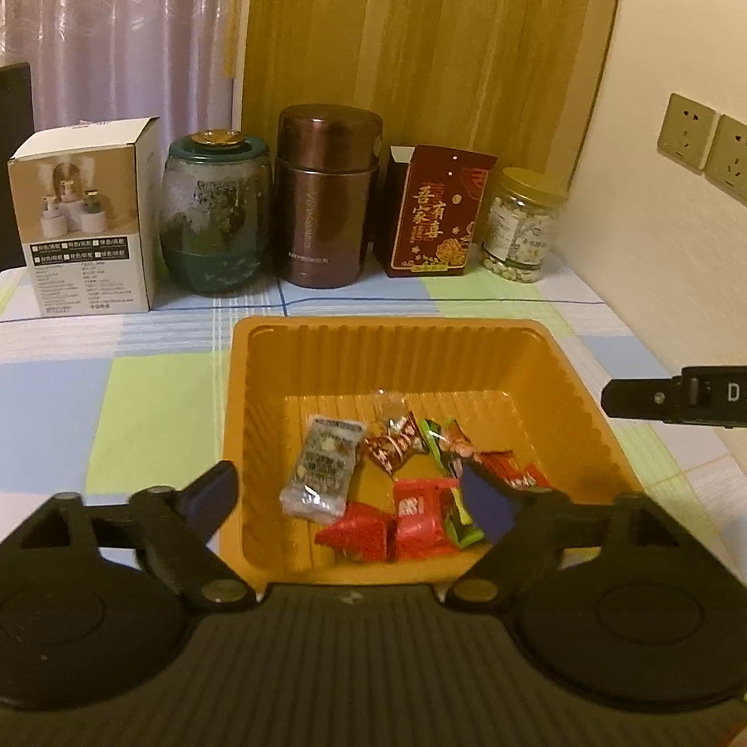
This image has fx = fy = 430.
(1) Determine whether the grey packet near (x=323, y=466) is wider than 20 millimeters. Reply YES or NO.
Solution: YES
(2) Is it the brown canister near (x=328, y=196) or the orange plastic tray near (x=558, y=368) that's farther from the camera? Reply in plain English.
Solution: Checking the brown canister near (x=328, y=196) against the orange plastic tray near (x=558, y=368), the farther from the camera turns out to be the brown canister.
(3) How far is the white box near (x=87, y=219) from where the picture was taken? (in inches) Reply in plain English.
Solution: The white box near (x=87, y=219) sits 12.8 inches from the camera.
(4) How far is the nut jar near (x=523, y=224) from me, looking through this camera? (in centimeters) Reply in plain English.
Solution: From the viewpoint of this photo, the nut jar near (x=523, y=224) is 50.2 centimeters away.
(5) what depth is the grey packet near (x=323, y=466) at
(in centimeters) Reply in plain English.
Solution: Measured from the camera, the grey packet near (x=323, y=466) is 28.2 centimeters away.
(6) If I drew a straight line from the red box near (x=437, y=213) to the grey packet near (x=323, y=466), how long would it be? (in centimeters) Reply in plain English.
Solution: The actual distance between the red box near (x=437, y=213) and the grey packet near (x=323, y=466) is close to 32.5 centimeters.
